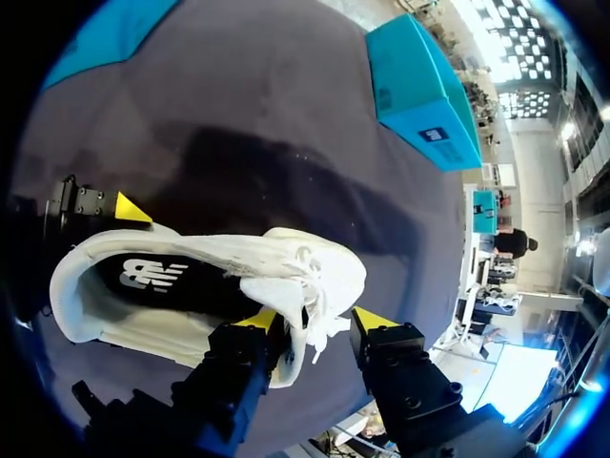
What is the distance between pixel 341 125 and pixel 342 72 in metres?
0.117

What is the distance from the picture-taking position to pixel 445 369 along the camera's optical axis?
242.3 cm

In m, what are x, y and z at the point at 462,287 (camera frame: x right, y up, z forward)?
(1.005, -0.370, 1.101)

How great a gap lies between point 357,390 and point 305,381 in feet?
0.576

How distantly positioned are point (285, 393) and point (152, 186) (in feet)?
1.028

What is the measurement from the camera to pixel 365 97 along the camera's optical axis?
0.960ft

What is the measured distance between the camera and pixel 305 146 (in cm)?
23.0

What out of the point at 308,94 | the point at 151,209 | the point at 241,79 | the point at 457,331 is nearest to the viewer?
the point at 151,209

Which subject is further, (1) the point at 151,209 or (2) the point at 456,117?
(2) the point at 456,117

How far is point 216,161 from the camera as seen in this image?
17.1cm

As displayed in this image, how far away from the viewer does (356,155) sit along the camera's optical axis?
0.283 meters

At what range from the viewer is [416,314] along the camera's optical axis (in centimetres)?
45.0

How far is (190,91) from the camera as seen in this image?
139 mm

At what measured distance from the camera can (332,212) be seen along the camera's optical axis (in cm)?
26.0

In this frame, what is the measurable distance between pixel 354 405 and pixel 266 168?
49.7 cm

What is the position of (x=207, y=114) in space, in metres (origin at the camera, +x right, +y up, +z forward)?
(-0.115, 0.123, 0.156)

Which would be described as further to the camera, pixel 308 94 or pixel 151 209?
pixel 308 94

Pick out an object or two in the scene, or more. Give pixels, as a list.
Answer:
- tongue (303,287)
